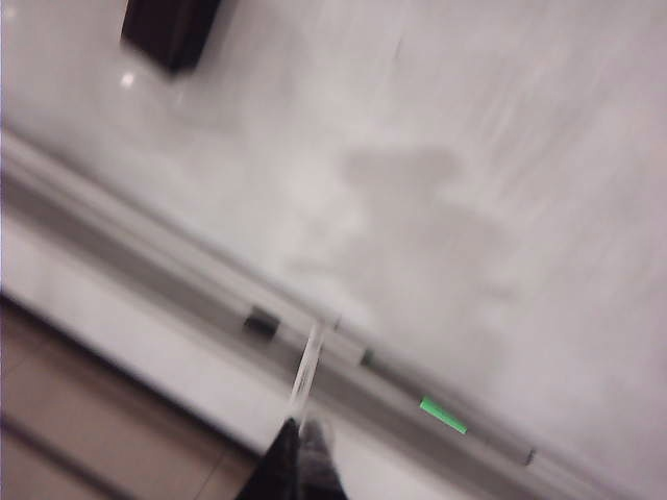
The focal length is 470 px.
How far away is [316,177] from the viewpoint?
0.392 metres

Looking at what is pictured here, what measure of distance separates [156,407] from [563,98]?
1.379 meters

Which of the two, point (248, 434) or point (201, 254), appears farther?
point (248, 434)

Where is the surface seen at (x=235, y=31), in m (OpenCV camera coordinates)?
(-0.077, -0.159, 0.349)

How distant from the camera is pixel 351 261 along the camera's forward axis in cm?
42.9

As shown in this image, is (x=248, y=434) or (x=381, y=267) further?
(x=248, y=434)

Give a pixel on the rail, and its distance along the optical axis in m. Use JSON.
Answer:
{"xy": [189, 282], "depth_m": 0.486}

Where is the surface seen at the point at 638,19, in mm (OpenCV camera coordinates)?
(158, -121, 249)

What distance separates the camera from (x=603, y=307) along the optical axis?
35.1 cm

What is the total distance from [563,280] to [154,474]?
125.1 cm

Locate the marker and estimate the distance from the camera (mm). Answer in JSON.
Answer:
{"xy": [307, 369], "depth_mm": 435}

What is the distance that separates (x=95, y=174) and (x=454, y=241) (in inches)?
14.79

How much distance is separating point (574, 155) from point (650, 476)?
325mm

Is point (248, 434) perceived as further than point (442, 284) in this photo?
Yes

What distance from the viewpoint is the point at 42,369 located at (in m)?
1.340

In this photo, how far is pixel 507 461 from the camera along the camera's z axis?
45.9 centimetres

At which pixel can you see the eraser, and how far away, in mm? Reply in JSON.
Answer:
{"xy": [172, 29], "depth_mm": 328}

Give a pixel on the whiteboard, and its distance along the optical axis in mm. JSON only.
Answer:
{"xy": [500, 156], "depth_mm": 319}

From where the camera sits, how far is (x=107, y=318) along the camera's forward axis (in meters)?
1.214

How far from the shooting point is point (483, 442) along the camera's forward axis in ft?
1.529

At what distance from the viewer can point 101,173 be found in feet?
1.620
